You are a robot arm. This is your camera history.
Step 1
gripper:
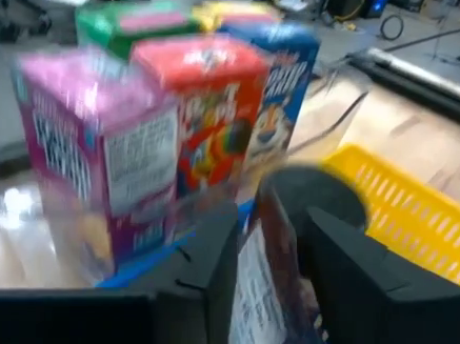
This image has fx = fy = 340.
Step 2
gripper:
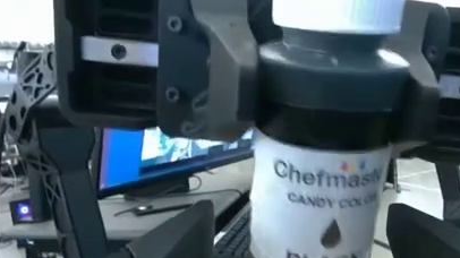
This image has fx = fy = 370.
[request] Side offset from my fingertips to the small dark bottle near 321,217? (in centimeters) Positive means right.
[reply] 0.2
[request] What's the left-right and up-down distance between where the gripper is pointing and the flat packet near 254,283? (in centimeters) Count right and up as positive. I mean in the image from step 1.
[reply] -0.6, -2.2
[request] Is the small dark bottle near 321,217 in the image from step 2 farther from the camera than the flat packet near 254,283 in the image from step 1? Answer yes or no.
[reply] No.
